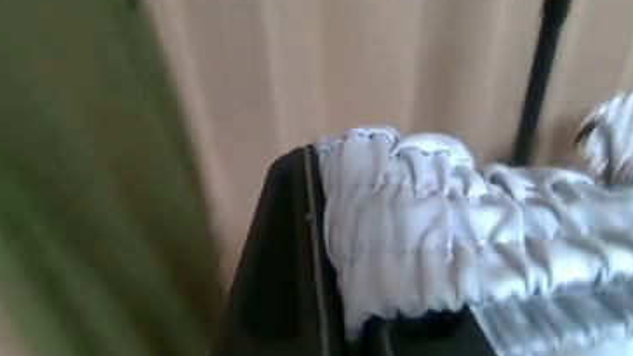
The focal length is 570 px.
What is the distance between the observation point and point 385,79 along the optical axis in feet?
2.58

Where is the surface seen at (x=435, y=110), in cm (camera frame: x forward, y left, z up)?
(87.6, -17.9, 10.4)

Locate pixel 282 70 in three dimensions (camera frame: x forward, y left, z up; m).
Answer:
(0.705, 0.044, 0.135)

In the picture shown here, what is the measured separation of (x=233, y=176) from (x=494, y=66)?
1.408 ft

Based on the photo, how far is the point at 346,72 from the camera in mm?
754

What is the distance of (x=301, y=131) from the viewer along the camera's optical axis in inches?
30.65

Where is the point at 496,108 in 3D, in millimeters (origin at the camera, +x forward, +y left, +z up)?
(936, -289, 114)

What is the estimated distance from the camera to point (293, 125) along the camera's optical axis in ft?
2.51

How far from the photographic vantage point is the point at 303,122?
0.77 metres

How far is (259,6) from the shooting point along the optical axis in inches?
25.26

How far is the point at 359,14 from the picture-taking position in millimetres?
709

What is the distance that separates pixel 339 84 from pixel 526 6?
303 mm

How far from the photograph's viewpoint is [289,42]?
0.69 metres

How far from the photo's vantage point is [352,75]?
2.500 ft

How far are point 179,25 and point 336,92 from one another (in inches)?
9.37

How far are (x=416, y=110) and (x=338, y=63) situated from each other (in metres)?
0.17
